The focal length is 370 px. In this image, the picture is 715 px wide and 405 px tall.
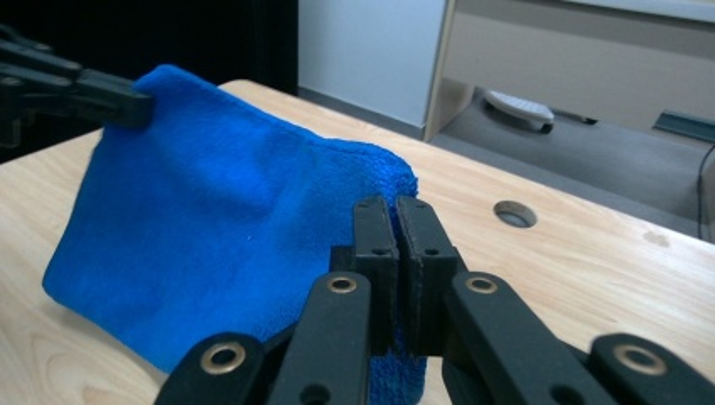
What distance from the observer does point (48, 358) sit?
0.884 feet

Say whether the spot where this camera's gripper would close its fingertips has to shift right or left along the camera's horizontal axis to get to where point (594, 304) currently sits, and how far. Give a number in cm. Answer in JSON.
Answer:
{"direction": "right", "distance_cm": 21.1}

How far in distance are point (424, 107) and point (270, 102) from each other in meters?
1.125

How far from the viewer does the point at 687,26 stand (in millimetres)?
1052

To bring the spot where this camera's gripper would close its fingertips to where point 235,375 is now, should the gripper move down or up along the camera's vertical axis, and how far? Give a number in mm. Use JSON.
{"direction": "down", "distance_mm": 18}

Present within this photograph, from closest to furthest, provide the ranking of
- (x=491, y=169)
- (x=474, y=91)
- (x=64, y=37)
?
(x=491, y=169) < (x=64, y=37) < (x=474, y=91)

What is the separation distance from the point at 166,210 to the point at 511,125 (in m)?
1.952

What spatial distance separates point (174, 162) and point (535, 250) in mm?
351

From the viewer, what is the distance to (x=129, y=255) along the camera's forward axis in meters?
0.241

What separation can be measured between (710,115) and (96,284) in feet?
5.142

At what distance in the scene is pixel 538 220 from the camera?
1.397 feet

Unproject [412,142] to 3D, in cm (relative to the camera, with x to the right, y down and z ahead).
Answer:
(8.3, -8.9, 55.1)

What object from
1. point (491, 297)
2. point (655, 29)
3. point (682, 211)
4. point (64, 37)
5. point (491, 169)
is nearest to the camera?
point (491, 297)

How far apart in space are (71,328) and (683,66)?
60.72 inches

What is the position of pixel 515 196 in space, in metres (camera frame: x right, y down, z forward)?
(0.199, -0.007, 0.460)

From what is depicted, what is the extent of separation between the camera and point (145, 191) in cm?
23.4

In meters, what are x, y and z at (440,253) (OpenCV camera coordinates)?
(0.018, 0.011, 0.077)

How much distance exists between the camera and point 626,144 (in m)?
1.815

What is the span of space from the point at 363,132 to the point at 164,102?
1.204 ft

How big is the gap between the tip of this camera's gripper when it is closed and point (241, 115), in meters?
0.137

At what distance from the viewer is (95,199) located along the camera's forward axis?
0.246 meters

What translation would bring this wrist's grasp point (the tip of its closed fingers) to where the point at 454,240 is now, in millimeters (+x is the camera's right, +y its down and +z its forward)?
(96, 34, 280)

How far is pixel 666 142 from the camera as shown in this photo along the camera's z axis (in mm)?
1850

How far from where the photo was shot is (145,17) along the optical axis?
1127mm

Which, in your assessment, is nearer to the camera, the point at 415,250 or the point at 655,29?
the point at 415,250

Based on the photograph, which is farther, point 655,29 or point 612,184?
point 612,184

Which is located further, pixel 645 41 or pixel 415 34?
pixel 415 34
